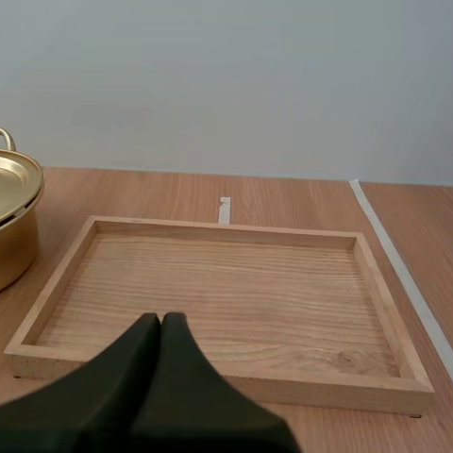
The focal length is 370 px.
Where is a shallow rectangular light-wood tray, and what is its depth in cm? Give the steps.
Pixel: (293, 315)
Endpoints: (41, 293), (404, 325)
Size in pixels = sqrt((404 - 41)**2 + (325 - 293)**2) = 364 px
Real size ~ 25.8 cm
Depth = focal length * real size / size in pixels = 370 * 25.8 / 364 = 26.2 cm
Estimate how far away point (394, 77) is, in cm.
39.2
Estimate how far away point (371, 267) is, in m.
0.30
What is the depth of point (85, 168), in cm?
48.9
